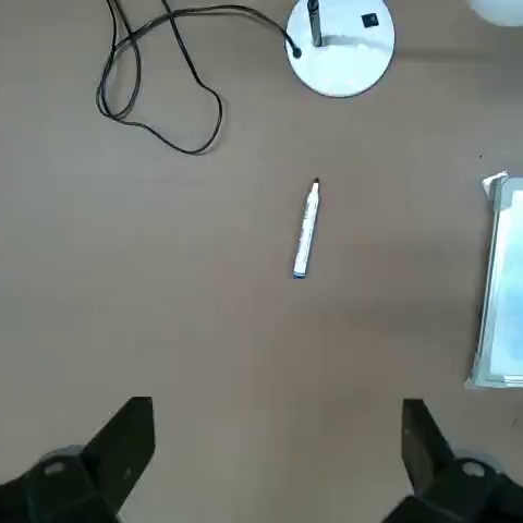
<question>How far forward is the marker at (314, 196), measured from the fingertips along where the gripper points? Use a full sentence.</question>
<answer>The forward distance from the fingertips along the approach axis to the marker at (314, 196) is 42.6 cm.</answer>
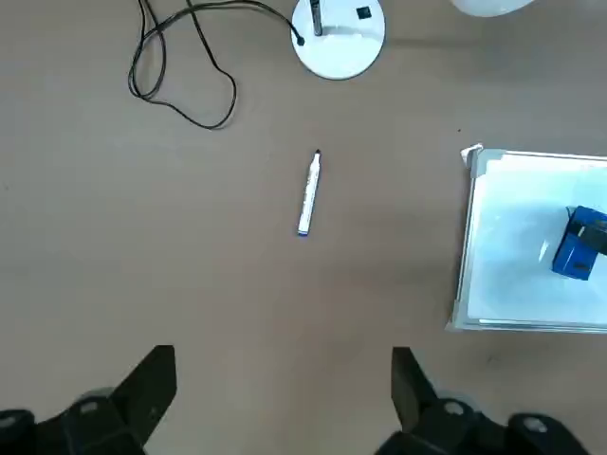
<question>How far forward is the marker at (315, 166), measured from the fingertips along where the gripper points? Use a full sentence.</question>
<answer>The forward distance from the fingertips along the approach axis to the marker at (315, 166) is 43.2 cm.</answer>
